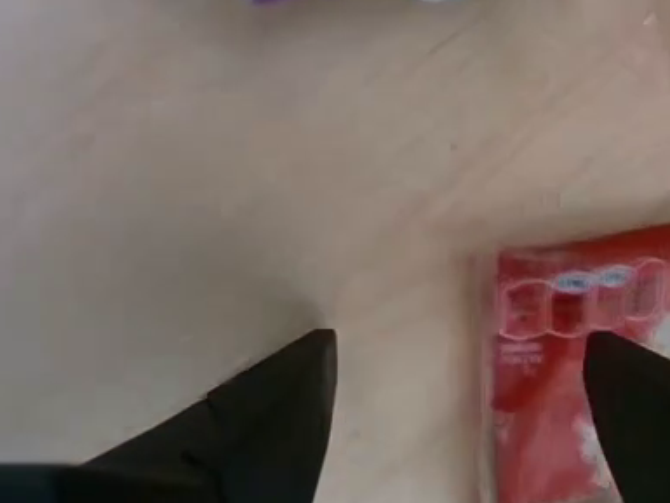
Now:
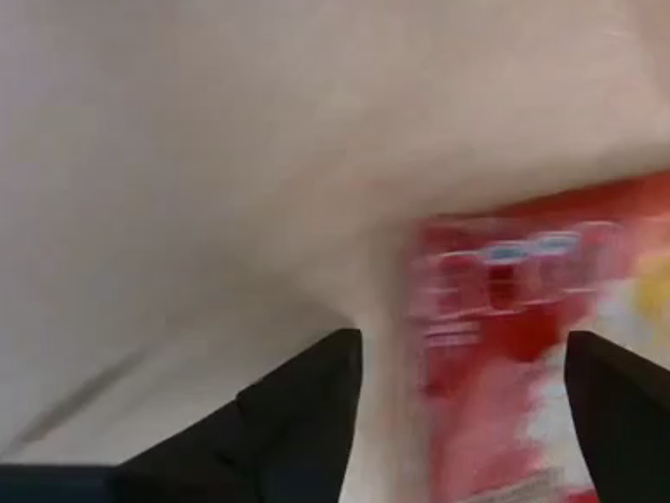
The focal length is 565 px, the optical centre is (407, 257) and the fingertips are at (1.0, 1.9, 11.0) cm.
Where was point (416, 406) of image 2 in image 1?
[489, 420]
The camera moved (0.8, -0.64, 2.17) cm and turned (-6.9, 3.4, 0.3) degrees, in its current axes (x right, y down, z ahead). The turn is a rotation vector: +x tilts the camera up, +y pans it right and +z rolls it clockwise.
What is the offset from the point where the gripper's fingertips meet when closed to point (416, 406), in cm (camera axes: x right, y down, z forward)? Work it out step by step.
In image 1: (489, 420)
Lens distortion: small
With the camera's turn undone = (489, 420) rotated by (6.9, -3.4, -0.3) degrees = (454, 347)
Shift in y = 347 − 406 = -59 px
Pixels from centre = 347 − 257 = 90 px
Depth = (focal length × move down − pixels from centre × move ahead) / shift = (565 × (-0.64) − 90 × 2.17) / (-59) = (-361.6 − 195.3) / (-59) = -556.9 / (-59) = 9.4 cm
Right of the camera = (x − centre x) × depth / focal length = (416 − 407) × 9.4 / 565 = 0.1 cm
Down from the camera = (y − centre y) × depth / focal length = (406 − 257) × 9.4 / 565 = 2.5 cm
Offset = (right, down, depth) − fingertips = (0.1, 2.5, 9.4) − (1.0, 1.9, 11.0) = (-0.9, 0.6, -1.6) cm
If I closed now, would that point be between the fingertips? yes
